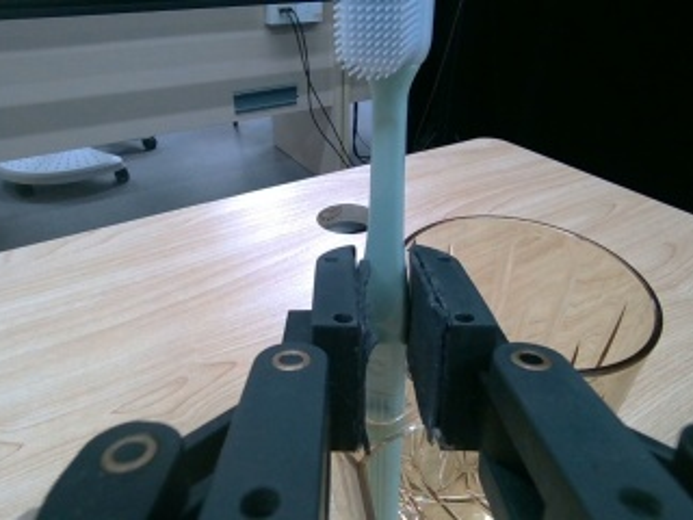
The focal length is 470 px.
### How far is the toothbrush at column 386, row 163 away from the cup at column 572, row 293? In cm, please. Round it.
around 11 centimetres

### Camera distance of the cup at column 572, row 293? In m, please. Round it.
around 0.17 metres

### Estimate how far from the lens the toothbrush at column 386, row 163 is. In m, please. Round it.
around 0.10 metres

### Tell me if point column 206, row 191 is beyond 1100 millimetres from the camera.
yes

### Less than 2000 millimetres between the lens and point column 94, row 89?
yes

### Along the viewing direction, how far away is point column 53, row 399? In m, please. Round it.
around 0.22 metres

